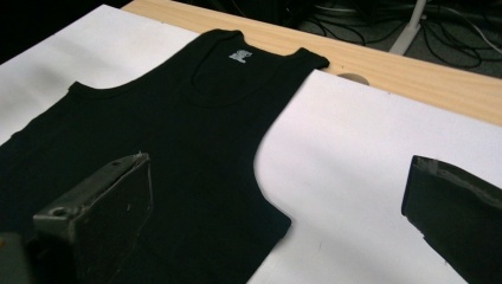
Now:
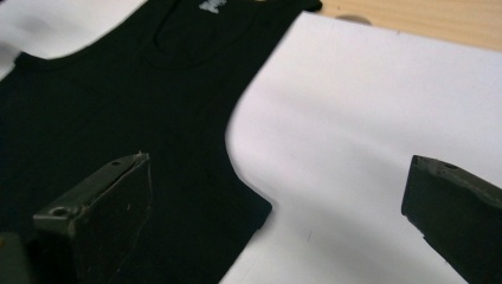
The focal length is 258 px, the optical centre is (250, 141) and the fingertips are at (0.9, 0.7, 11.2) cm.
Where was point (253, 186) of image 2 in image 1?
[277, 205]
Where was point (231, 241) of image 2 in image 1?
[259, 247]
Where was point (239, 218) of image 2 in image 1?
[266, 230]
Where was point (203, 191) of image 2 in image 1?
[236, 207]
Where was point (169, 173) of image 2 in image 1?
[208, 191]
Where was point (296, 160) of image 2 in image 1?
[311, 187]
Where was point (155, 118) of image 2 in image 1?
[195, 147]
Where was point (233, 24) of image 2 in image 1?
[258, 74]
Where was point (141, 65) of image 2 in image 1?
[181, 101]
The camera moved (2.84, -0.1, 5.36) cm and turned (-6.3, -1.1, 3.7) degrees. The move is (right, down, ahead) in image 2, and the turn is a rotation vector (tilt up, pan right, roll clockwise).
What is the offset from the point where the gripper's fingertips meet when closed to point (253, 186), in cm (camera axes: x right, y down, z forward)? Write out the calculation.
In image 1: (277, 205)
Lens distortion: small
Without the rotation = (277, 205) rotated by (6.3, 1.1, -3.7) degrees = (285, 174)
Disparity in x = 285 - 253 = 32 px
Pixels from centre = 285 - 250 = 35 px
Depth = (focal length * move right - pixels from centre * move ahead) / disparity = (258 * 2.84 - 35 * 5.36) / 32 = (732.72 - 187.6) / 32 = 545.12 / 32 = 17.0 cm
Right of the camera = (x - centre x) * depth / focal length = (253 - 250) * 17.0 / 258 = 0.2 cm
Down from the camera = (y - centre y) * depth / focal length = (186 - 141) * 17.0 / 258 = 3.0 cm
Offset = (right, down, depth) - fingertips = (0.2, 3.0, 17.0) - (0.9, 0.7, 11.2) = (-0.7, 2.3, 5.8) cm
Would the fingertips close on that exact spot? no
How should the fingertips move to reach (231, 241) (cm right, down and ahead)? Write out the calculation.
In image 1: (259, 247)
Lens distortion: small
Without the rotation = (259, 247) rotated by (6.3, 1.1, -3.7) degrees = (269, 214)
Disparity in x = 269 - 231 = 38 px
Pixels from centre = 269 - 250 = 19 px
Depth = (focal length * move right - pixels from centre * move ahead) / disparity = (258 * 2.84 - 19 * 5.36) / 38 = (732.72 - 101.84) / 38 = 630.88 / 38 = 16.6 cm
Right of the camera = (x - centre x) * depth / focal length = (231 - 250) * 16.6 / 258 = -1.2 cm
Down from the camera = (y - centre y) * depth / focal length = (241 - 141) * 16.6 / 258 = 6.4 cm
Offset = (right, down, depth) - fingertips = (-1.2, 6.4, 16.6) - (0.9, 0.7, 11.2) = (-2.1, 5.7, 5.4) cm
Would the fingertips close on that exact spot? no
